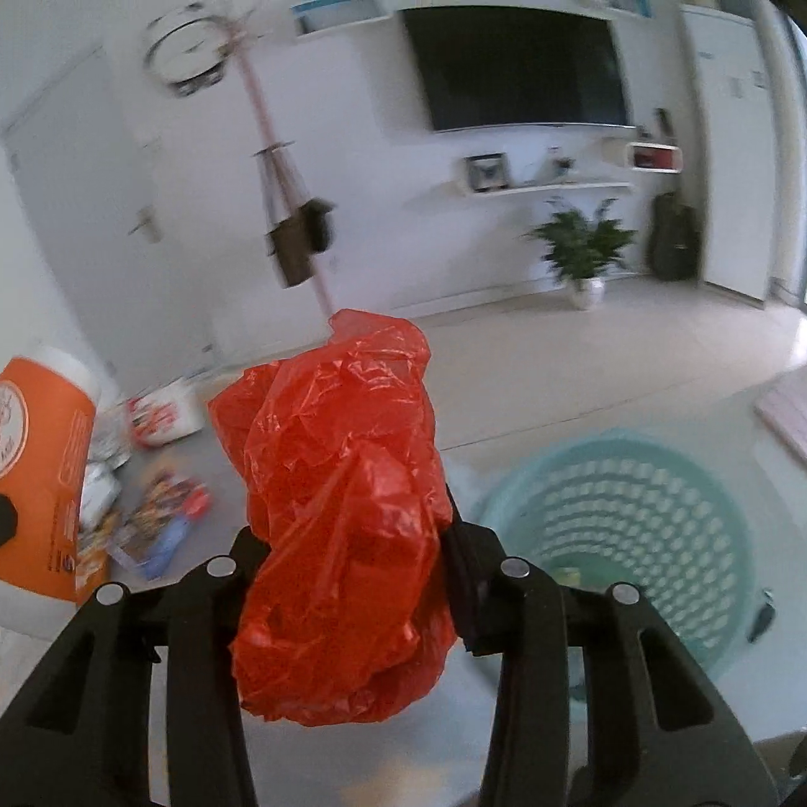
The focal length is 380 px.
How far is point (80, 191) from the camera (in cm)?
130.0
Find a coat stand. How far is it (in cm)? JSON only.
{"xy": [256, 91], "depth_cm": 102.2}
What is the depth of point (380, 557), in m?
0.075
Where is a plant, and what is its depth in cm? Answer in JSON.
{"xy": [582, 249], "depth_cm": 136.9}
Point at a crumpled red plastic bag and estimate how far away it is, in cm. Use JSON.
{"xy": [343, 516], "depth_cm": 7.3}
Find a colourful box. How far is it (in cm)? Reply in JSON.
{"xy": [160, 522], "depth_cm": 24.9}
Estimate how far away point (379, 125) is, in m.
1.303
